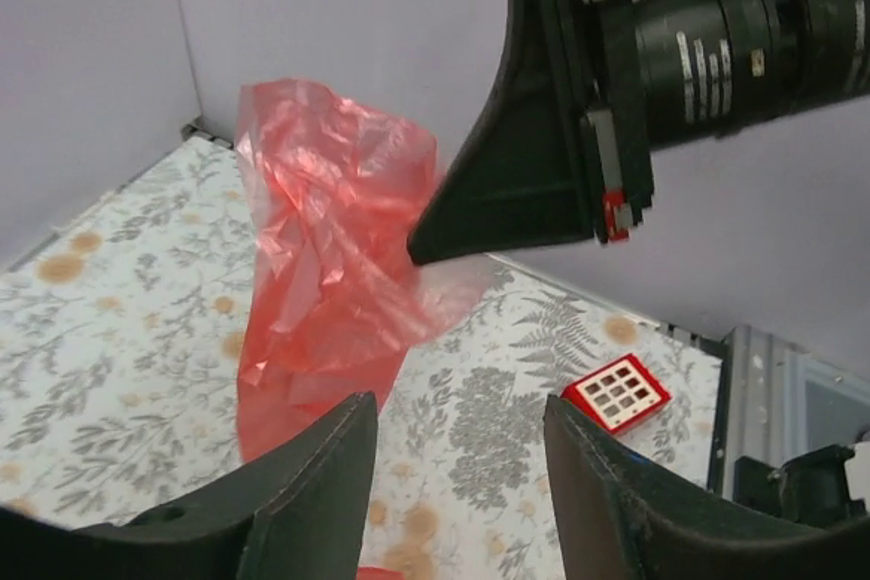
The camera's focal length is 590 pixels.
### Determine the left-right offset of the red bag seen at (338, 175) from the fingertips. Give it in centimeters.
left by 5.5 cm

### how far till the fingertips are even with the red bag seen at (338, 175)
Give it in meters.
0.138 m

